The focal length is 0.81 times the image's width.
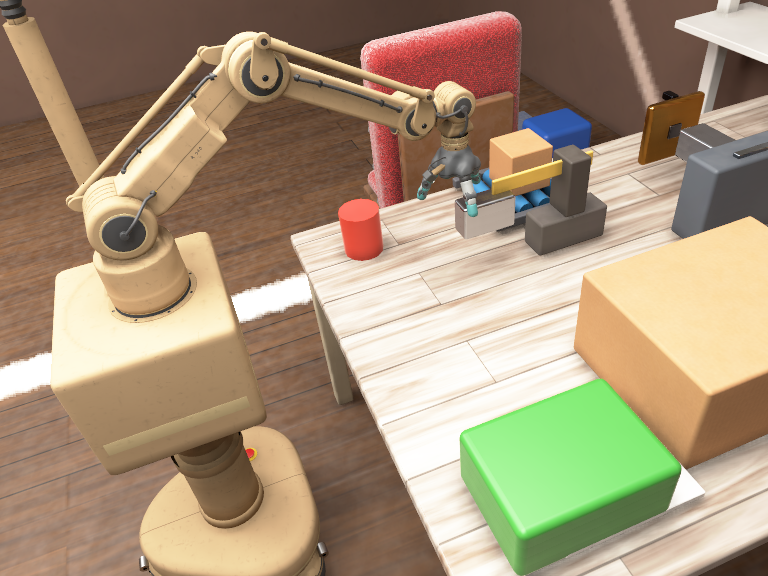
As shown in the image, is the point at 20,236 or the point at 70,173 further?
the point at 70,173

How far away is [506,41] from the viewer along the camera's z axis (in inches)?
76.24

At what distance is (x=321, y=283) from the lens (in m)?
1.66

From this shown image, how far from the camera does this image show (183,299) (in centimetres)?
122.3

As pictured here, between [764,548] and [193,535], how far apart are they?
1.55 metres

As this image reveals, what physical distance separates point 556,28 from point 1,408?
3.53m

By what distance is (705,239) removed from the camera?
4.259 ft

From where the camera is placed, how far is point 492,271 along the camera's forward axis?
5.352 ft

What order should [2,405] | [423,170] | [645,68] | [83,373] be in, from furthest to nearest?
[645,68]
[2,405]
[423,170]
[83,373]

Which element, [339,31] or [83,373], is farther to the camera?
[339,31]

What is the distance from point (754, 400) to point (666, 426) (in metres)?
0.15

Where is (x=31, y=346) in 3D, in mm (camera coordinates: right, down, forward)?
(-1503, 250, 2681)

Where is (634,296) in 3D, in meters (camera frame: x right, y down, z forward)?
(0.474, 0.016, 1.190)

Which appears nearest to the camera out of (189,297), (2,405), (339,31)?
(189,297)

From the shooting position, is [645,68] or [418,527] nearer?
[418,527]

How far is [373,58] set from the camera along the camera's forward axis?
1839mm

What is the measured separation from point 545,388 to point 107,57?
4.39 m

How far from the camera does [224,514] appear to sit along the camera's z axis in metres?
1.62

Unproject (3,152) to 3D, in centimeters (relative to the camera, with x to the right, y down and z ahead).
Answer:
(-254.5, -90.6, 420.5)

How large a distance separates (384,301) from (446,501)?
57.4cm

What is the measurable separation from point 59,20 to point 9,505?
351.1 centimetres

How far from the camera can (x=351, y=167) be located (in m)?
3.58

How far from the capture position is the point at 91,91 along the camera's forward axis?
462.5cm
